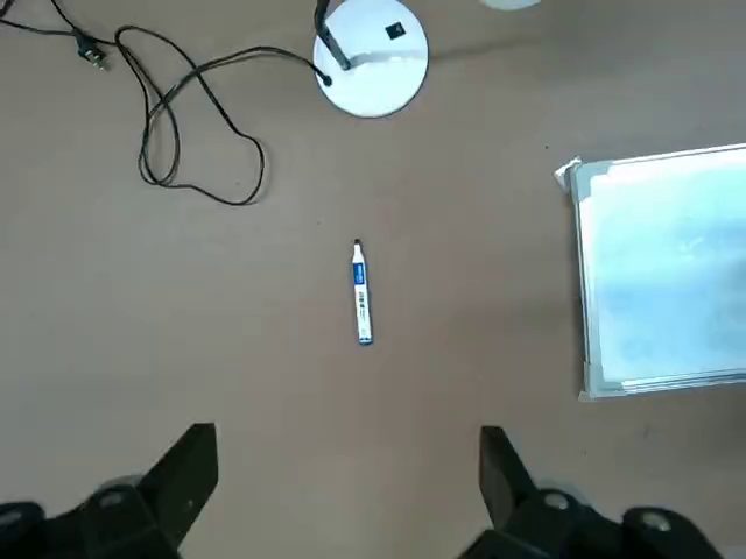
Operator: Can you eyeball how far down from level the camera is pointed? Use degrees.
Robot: 83
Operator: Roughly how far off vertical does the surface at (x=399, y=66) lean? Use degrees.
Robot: 85
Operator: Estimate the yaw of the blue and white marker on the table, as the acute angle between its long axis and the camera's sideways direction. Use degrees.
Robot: 85
